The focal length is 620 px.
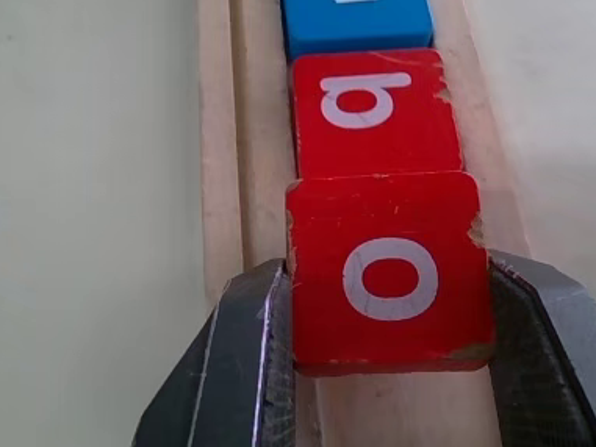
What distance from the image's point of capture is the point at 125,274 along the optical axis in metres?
0.114

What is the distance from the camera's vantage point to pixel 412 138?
11.0cm

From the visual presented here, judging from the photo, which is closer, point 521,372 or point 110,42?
point 521,372

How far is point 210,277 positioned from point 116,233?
2.2 centimetres

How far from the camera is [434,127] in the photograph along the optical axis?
11.1cm

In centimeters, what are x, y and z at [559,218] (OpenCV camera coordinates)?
(5.1, -0.1, 11.9)

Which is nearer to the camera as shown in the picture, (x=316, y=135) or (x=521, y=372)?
(x=521, y=372)

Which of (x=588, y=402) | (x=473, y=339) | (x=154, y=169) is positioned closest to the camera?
(x=588, y=402)

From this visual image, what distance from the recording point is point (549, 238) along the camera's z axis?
11.7 centimetres

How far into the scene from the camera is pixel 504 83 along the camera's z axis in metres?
0.134

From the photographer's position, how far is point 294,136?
0.120 m

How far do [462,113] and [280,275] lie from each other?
0.058 meters

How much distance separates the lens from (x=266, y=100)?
4.99 inches

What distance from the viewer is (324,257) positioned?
0.309 feet

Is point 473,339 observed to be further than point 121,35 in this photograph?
No

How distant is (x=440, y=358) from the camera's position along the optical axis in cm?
8.7

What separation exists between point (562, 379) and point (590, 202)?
67 millimetres

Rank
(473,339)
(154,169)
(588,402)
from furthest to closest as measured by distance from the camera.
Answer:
1. (154,169)
2. (473,339)
3. (588,402)

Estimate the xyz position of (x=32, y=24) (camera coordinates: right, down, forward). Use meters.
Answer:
(-0.059, -0.044, 0.140)

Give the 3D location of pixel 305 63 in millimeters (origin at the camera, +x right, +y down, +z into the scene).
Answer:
(2, -31, 121)

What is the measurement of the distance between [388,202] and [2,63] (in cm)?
9.2

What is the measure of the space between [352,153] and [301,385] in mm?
41
